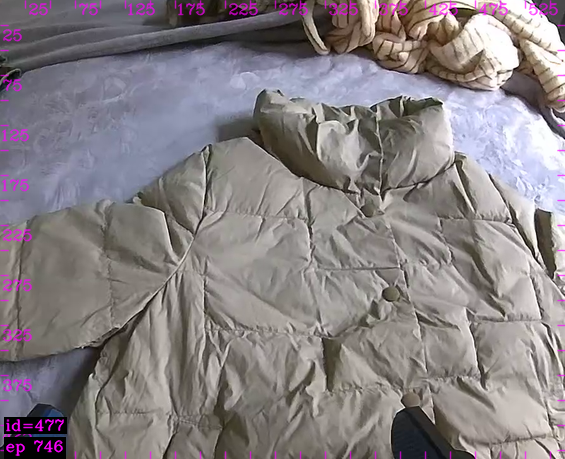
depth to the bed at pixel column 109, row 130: 48.4 cm
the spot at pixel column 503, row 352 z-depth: 30.9 cm
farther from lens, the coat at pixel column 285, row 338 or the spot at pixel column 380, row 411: the coat at pixel column 285, row 338
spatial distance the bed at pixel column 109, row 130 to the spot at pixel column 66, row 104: 12.3 cm
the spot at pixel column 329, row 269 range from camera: 37.0 cm
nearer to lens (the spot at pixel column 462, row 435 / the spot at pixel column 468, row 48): the spot at pixel column 462, row 435
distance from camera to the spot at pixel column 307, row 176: 42.2 cm
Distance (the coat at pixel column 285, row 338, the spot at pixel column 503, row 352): 20.8 cm
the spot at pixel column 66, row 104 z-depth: 52.2 cm
